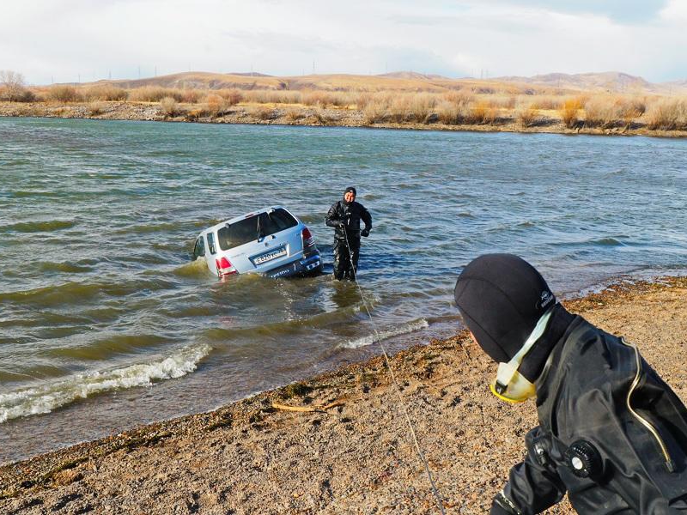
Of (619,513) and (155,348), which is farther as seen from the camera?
(155,348)

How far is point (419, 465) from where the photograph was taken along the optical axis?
5527 mm

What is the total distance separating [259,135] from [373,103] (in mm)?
22878

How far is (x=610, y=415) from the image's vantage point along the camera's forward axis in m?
2.13

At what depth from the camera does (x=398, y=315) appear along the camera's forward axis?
11369 mm

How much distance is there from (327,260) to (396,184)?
13503 millimetres

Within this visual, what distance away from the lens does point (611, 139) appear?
56.4m

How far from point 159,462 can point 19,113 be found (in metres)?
68.9

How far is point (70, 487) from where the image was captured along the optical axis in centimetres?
559

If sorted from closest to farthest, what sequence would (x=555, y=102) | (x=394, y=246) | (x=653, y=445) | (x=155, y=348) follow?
(x=653, y=445), (x=155, y=348), (x=394, y=246), (x=555, y=102)

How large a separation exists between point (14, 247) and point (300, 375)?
987 centimetres

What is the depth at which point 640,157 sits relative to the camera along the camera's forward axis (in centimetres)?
4228

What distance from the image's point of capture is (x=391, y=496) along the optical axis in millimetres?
4916

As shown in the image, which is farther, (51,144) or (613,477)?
(51,144)

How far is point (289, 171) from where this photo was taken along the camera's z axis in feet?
101

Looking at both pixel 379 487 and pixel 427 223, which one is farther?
pixel 427 223

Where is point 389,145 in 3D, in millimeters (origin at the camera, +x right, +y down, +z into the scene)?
(3197, -7797, 46043)

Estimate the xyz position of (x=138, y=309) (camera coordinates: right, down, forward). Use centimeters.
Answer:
(-355, 90, 1151)

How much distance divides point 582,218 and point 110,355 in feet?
54.2

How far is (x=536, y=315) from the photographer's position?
241 centimetres

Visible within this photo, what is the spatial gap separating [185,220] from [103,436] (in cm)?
1260

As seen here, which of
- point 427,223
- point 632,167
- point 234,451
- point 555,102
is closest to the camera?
point 234,451

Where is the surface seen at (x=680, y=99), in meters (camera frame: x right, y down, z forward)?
(31.91, -15.00, 62.48)
